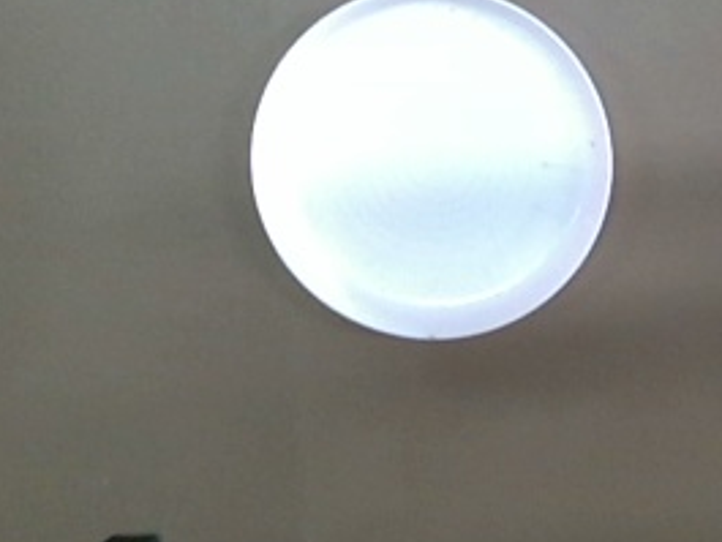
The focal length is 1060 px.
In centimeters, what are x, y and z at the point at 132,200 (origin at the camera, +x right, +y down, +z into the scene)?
(-11.8, -3.9, 58.9)

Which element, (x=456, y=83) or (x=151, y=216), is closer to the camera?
(x=456, y=83)

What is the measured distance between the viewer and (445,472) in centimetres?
60.2

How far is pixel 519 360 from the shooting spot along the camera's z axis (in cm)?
57.8

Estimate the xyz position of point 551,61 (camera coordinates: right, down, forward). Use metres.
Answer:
(0.097, -0.107, 0.525)

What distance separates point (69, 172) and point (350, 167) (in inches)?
5.87

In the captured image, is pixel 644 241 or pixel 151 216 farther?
pixel 151 216

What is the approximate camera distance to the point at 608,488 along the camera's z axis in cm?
58.9

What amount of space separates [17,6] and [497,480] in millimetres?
358

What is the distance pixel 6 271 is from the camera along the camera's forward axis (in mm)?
610

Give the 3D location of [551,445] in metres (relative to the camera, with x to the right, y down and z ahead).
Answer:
(0.107, 0.097, 0.588)

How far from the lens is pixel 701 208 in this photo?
0.541m

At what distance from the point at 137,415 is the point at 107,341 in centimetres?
4.5

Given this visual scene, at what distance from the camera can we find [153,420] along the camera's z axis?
620 mm

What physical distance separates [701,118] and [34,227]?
0.360 metres

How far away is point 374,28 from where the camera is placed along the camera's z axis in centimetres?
53.9

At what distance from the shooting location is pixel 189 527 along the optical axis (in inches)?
24.97

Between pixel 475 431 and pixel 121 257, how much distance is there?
0.214 meters

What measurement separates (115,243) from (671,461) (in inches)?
12.84

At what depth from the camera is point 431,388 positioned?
59.0cm
